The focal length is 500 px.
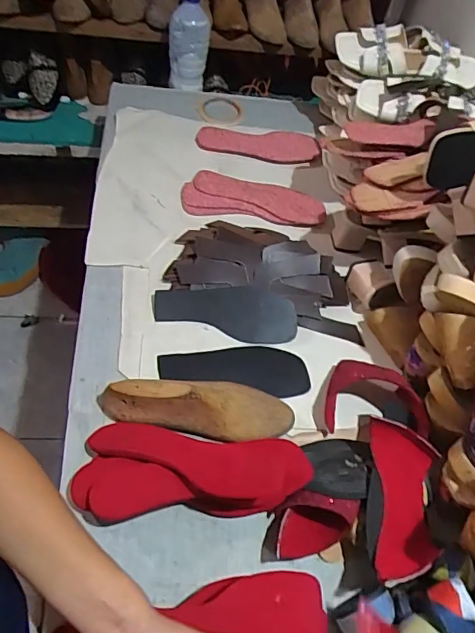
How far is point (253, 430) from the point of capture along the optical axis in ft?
2.069

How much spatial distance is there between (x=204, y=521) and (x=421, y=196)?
52.4 cm

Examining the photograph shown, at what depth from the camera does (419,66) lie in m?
0.928

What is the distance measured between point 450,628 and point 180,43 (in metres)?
1.158

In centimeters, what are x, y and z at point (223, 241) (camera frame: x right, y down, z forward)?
(-2.3, -11.9, 79.4)

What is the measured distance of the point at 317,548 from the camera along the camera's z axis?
1.874 feet

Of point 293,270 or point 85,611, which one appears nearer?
point 85,611

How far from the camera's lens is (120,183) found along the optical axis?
0.898 meters

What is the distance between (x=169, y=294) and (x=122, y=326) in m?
0.086

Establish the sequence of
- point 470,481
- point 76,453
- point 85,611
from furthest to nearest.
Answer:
point 76,453 → point 470,481 → point 85,611

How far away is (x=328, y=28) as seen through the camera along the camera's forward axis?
1.303 meters

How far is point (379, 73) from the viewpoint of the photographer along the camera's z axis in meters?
0.911

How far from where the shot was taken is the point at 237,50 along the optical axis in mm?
1227

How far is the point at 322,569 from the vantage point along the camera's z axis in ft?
1.902

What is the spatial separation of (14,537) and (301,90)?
1.265 m

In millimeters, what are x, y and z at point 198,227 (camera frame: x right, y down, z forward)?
(-67, -152, 851)

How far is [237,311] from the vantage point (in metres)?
0.745

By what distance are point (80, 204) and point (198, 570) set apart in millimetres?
1394

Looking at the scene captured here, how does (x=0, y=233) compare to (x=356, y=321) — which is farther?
(x=0, y=233)

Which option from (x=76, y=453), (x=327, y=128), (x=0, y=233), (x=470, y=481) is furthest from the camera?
(x=0, y=233)

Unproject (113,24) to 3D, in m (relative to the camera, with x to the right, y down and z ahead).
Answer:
(-0.293, -0.693, 1.182)

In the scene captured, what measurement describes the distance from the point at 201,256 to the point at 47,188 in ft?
4.000

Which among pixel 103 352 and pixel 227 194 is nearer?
pixel 103 352
